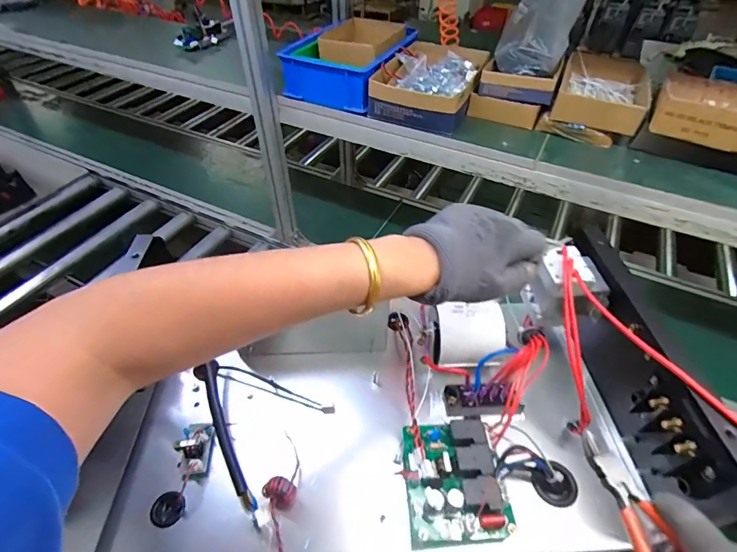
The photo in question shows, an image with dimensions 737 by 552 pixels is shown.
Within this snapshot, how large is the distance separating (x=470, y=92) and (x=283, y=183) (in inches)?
19.17

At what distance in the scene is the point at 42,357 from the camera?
210mm

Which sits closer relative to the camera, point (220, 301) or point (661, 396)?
point (220, 301)

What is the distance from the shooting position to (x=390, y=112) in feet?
2.48

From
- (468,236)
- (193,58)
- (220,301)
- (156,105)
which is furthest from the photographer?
(156,105)

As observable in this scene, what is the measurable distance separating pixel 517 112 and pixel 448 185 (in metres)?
1.31

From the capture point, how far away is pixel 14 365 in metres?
0.20

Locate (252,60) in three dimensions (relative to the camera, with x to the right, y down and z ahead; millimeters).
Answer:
(-232, -431, 786)

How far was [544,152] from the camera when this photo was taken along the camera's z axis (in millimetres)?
696

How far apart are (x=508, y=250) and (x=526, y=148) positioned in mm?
469

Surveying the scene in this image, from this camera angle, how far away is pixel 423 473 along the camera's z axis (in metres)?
0.36

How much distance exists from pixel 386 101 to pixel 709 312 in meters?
0.92

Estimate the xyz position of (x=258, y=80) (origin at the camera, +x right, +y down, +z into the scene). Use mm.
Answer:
(-227, -403, 811)

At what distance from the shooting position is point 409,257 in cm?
30.0

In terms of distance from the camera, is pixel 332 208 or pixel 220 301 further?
pixel 332 208

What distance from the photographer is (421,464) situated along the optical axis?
367mm

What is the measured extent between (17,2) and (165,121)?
59.7 centimetres

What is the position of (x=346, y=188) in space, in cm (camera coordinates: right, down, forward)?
(-9.0, -34.8, 157.1)

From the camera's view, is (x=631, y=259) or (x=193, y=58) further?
(x=631, y=259)

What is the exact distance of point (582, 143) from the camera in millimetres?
718

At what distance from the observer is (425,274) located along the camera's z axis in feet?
0.97

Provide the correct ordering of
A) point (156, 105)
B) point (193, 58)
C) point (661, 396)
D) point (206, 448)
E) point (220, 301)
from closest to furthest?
point (220, 301)
point (661, 396)
point (206, 448)
point (193, 58)
point (156, 105)

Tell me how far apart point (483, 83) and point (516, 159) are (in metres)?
0.17
